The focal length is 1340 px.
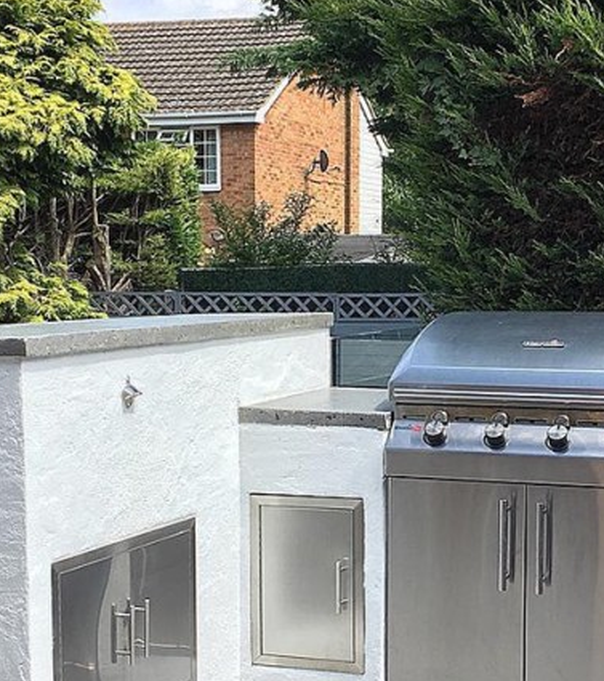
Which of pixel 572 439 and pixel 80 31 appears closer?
pixel 572 439

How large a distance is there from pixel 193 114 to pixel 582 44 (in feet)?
44.4

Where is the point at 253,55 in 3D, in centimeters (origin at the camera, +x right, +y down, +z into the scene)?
(-45, -273, 1289)

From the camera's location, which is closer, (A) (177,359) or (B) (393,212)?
(A) (177,359)

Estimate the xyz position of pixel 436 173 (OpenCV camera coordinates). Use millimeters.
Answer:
(592, -731, 5859)

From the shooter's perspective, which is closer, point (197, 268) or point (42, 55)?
point (42, 55)

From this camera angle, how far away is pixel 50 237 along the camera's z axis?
11.1 m

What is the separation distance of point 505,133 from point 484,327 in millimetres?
1365

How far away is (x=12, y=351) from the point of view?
11.3ft

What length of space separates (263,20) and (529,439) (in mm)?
10017

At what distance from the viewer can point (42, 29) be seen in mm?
10164

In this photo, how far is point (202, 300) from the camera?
9.85 meters

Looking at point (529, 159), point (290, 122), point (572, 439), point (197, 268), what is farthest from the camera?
point (290, 122)

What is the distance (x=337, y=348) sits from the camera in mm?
6072

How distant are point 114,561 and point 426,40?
295 cm

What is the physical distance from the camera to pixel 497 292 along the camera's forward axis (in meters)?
5.72

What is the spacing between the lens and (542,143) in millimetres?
5595

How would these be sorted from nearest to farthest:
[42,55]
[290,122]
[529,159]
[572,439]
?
[572,439] → [529,159] → [42,55] → [290,122]

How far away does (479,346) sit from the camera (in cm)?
444

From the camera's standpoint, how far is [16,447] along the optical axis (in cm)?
350

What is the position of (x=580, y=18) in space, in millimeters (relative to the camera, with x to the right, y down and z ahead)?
(1088, -1257, 5182)

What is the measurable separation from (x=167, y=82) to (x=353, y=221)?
14.4ft

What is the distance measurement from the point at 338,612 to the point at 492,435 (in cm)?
82
